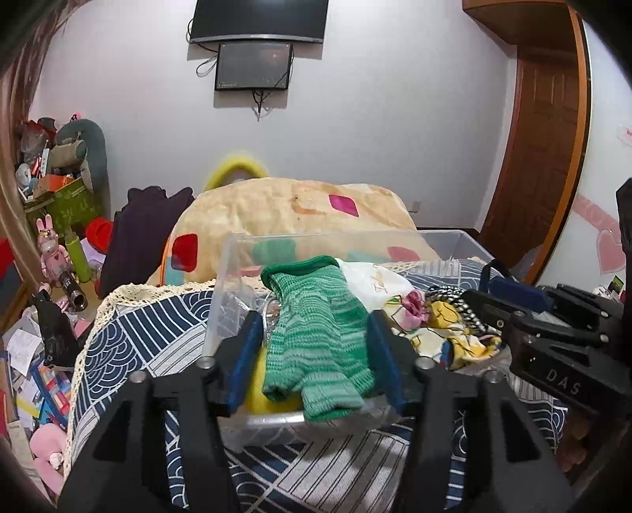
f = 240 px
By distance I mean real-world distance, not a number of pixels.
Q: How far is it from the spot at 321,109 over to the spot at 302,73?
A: ~10 inches.
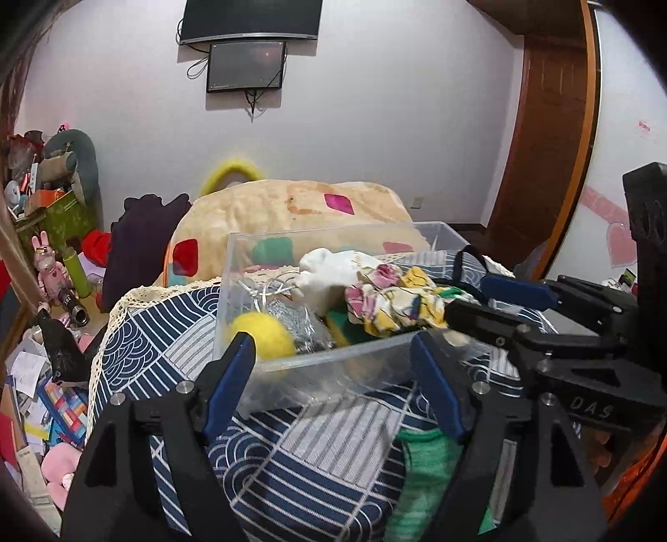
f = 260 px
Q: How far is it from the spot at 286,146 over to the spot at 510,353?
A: ~58 inches.
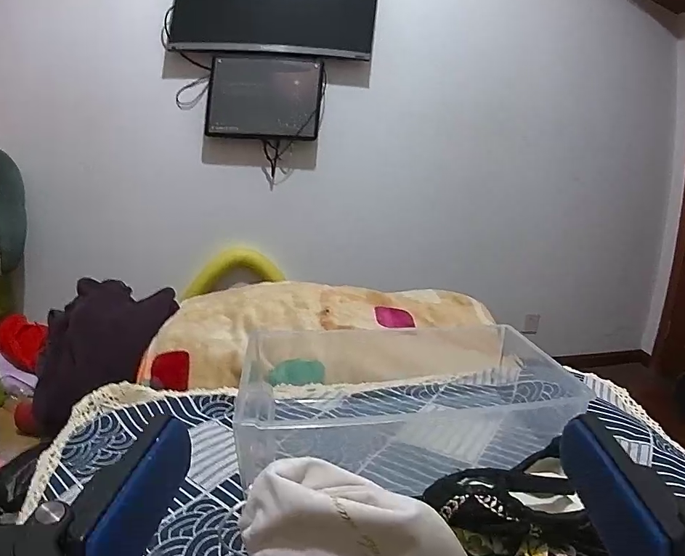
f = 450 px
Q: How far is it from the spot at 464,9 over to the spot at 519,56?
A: ~12 inches.
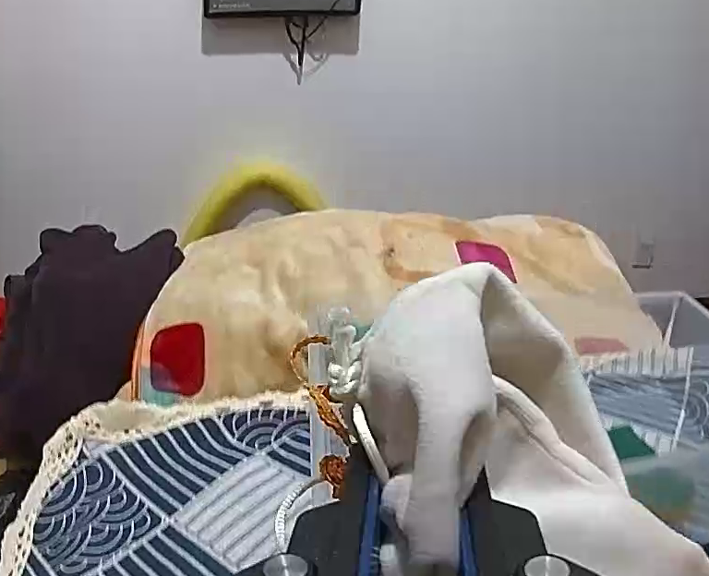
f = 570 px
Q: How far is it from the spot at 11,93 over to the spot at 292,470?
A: ~59 inches.
